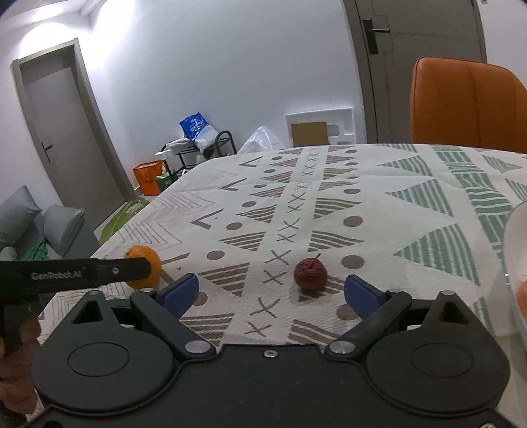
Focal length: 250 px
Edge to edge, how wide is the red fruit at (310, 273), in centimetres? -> 2.4 centimetres
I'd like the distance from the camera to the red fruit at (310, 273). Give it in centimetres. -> 17.2 centimetres
